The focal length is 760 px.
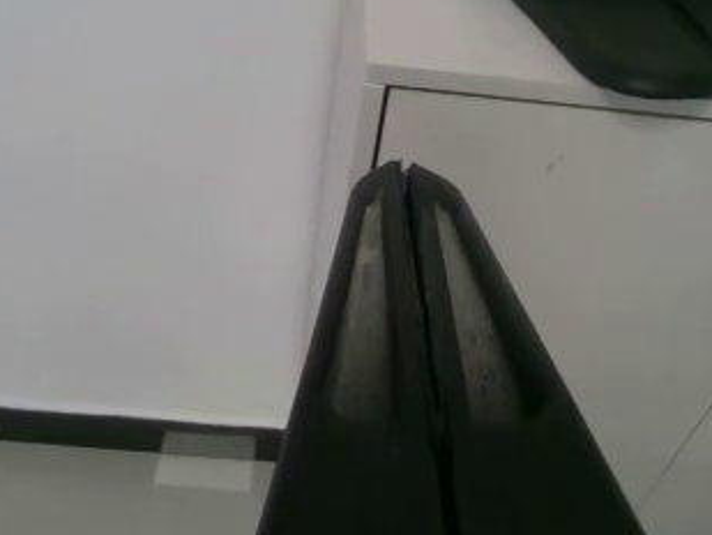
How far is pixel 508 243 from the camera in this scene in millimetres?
422

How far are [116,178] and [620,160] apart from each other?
0.540m

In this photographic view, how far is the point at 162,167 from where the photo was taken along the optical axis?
0.754 meters

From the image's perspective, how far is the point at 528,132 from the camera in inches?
14.57

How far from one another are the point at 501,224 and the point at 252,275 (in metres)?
0.492

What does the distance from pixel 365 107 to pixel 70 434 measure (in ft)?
2.843

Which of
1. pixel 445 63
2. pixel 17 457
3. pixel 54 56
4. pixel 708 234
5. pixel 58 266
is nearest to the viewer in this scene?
pixel 445 63

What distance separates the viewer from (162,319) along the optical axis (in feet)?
2.984

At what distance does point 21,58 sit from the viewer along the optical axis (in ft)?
2.200

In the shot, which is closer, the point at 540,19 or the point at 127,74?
the point at 540,19

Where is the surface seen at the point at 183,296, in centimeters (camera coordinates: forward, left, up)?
(88.2, 20.7, -3.3)

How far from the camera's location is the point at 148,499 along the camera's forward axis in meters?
1.038

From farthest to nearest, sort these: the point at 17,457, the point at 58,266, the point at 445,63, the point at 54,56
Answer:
the point at 17,457, the point at 58,266, the point at 54,56, the point at 445,63

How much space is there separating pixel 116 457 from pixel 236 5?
0.696m

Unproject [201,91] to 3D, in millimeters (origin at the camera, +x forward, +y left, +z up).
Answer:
(695, 149, 167)

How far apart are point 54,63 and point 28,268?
272 mm

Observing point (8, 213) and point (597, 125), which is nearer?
point (597, 125)

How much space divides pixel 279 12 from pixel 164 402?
58.9 cm

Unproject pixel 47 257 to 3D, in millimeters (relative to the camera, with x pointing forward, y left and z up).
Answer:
(834, 351, 12)

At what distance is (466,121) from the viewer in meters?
0.362

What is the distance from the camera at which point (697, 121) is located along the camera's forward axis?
0.371 m

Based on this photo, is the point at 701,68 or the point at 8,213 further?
the point at 8,213

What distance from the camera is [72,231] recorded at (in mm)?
809
